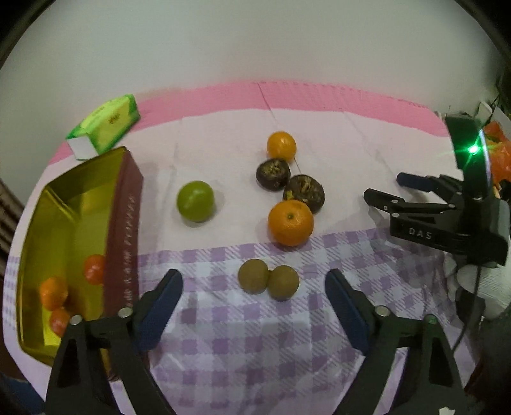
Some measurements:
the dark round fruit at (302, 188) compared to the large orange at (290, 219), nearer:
large orange
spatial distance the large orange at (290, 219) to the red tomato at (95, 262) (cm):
18
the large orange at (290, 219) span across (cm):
4
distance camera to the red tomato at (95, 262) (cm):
13
